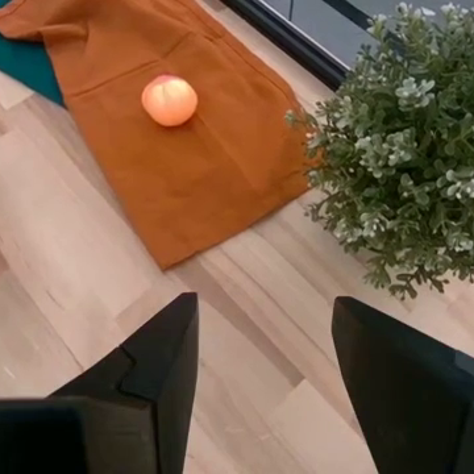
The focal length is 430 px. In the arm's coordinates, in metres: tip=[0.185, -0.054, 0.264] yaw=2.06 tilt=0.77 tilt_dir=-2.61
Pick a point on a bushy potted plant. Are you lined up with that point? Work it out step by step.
Bushy potted plant: pixel (452, 129)
Going straight down, the gripper lands at: (245, 393)
Error right in the picture ≈ 0.119 m
Error up in the picture ≈ 0.133 m
Picture right, in the arm's axes = (cos(yaw), sin(yaw)) = (cos(2.06), sin(2.06)) = (-0.470, 0.883)
Picture up, in the arm's axes = (-sin(yaw), cos(yaw)) = (-0.883, -0.470)
Move = error right × picture right + error up × picture up = 0.119 × (-0.470, 0.883) + 0.133 × (-0.883, -0.470) = (-0.173, 0.043) m
New position = tip + move = (0.185, -0.054) + (-0.173, 0.043) = (0.012, -0.011) m
Distance to move = √((-0.173)² + 0.043²) = 0.178 m
Lined up (within 0.02 m)? 0.178 ≥ 0.02, so no
